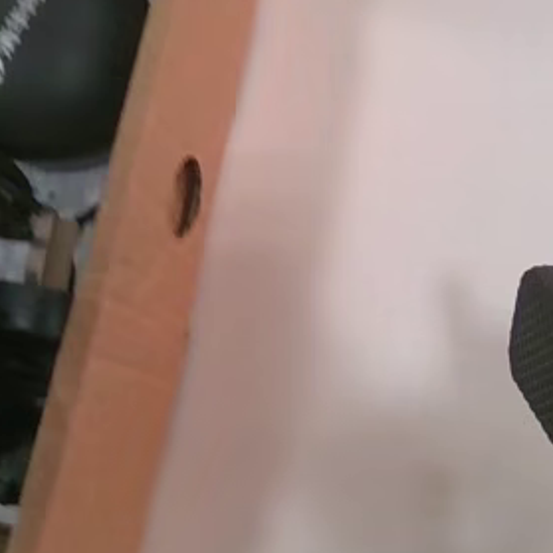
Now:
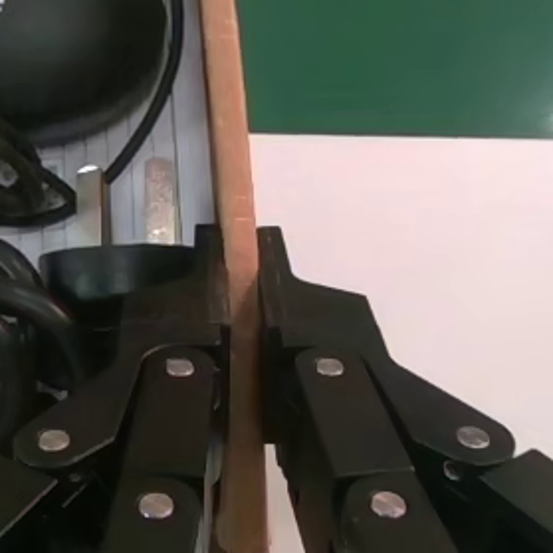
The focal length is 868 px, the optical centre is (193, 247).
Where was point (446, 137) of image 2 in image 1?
out of view
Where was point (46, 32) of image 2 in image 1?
moved
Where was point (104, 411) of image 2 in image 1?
on the gripper
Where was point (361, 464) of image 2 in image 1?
on the gripper
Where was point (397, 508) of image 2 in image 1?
on the gripper
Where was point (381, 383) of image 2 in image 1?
on the gripper
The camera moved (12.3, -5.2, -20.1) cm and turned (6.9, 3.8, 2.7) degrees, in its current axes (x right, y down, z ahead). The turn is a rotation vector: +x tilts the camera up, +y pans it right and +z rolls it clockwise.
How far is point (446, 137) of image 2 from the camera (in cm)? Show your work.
In image 1: out of view, so can't triangulate
Estimated depth ≈ 39.6 cm
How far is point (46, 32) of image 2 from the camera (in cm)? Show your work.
In image 1: it moved, so can't triangulate
Estimated depth ≈ 19.4 cm
